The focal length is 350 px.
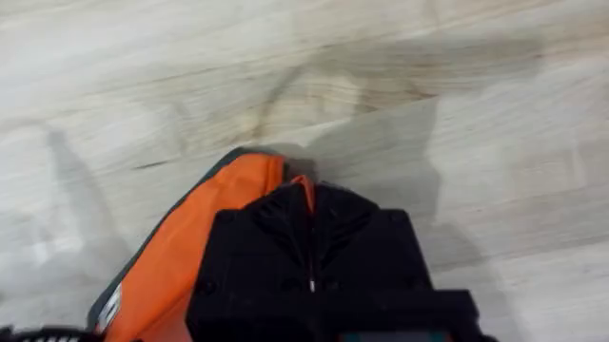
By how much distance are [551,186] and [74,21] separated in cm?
40.3

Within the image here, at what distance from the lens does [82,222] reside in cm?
30.5

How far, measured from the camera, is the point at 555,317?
0.277 metres

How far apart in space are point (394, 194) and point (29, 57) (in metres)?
0.326

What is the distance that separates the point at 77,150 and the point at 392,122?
26.6 centimetres

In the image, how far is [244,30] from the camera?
27.5 cm

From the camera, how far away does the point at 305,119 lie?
0.910ft

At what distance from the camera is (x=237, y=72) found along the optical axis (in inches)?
10.97

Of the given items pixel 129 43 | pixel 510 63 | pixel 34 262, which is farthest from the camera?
pixel 34 262

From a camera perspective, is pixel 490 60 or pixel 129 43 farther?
pixel 129 43

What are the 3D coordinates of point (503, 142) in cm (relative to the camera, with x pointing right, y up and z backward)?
(14.8, 1.8, -26.5)

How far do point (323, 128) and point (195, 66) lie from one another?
4.53 inches

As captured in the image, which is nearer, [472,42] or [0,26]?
[472,42]

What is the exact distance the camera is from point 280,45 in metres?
0.273

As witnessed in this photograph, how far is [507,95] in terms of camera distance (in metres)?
0.261

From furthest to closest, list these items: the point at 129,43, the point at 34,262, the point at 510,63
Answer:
the point at 34,262 → the point at 129,43 → the point at 510,63

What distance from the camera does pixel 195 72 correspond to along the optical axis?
282 millimetres

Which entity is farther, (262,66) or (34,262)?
(34,262)

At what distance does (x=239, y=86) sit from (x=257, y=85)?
0.015m

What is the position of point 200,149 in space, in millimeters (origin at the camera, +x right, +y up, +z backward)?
(-90, 14, -288)

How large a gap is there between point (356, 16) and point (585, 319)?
0.298 metres

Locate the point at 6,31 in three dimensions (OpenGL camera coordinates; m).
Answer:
(-0.256, 0.114, -0.294)

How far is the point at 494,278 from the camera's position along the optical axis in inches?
10.91
